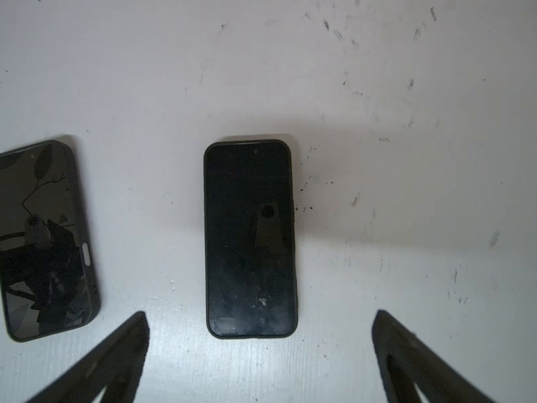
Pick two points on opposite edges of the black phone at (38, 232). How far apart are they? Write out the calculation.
Actual span ~ 14.9 cm
Opposite edges: (24, 147), (56, 332)
Span in the image = sqrt((56 - 24)**2 + (332 - 147)**2) = 188 px
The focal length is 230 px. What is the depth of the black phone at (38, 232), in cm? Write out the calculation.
Depth = focal length * actual span / span in the image = 230 * 14.9 / 188 = 18.2 cm
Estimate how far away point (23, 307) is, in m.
0.185
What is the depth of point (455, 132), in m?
0.197
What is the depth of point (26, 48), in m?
0.217
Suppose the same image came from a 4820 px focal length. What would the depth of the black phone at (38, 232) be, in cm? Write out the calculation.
Depth = focal length * actual span / span in the image = 4820 * 14.9 / 188 = 382.0 cm
